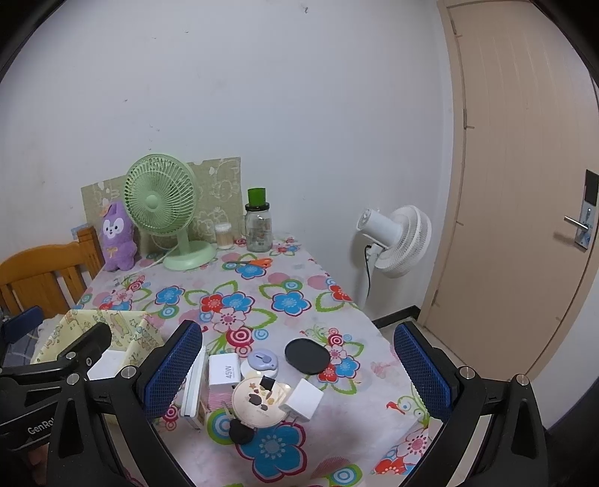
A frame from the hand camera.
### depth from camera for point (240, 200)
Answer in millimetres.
752

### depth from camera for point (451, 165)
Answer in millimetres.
946

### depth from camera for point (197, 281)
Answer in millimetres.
546

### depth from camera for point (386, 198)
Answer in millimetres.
946

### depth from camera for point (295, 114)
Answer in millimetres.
679

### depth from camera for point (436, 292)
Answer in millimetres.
1213

